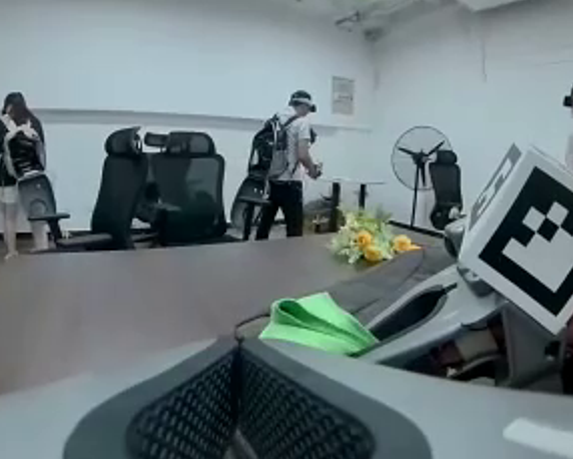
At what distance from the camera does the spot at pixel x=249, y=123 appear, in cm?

I'd say 369.6 cm.

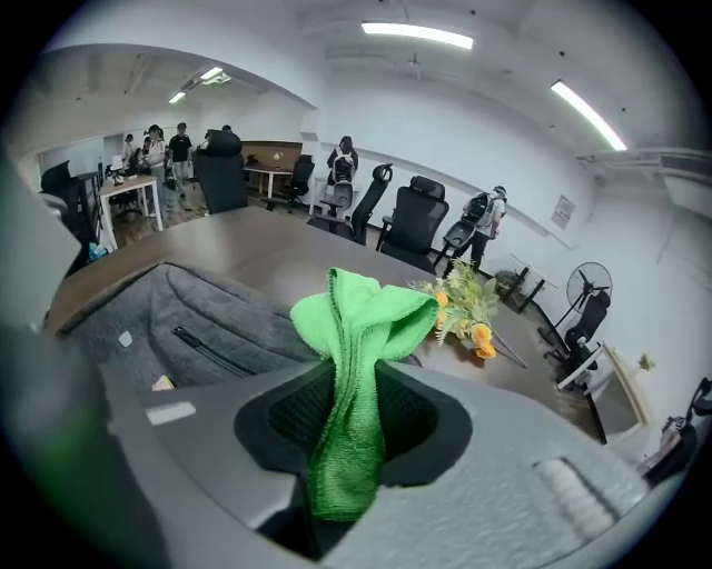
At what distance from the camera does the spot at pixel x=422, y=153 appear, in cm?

I'd say 243.0 cm.

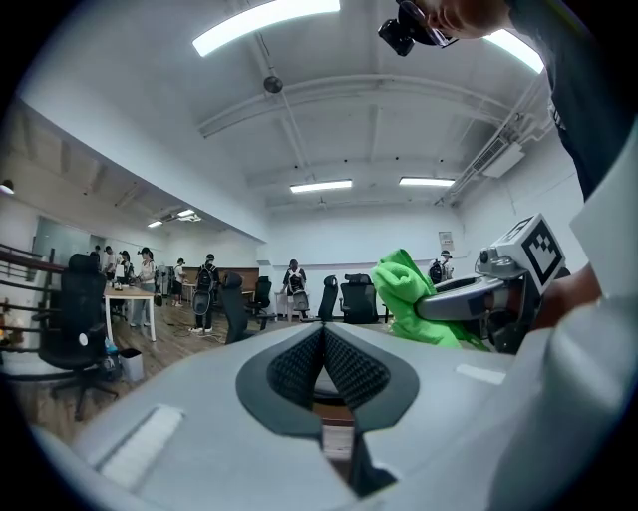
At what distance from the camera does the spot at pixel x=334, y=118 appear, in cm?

I'd say 191.9 cm.

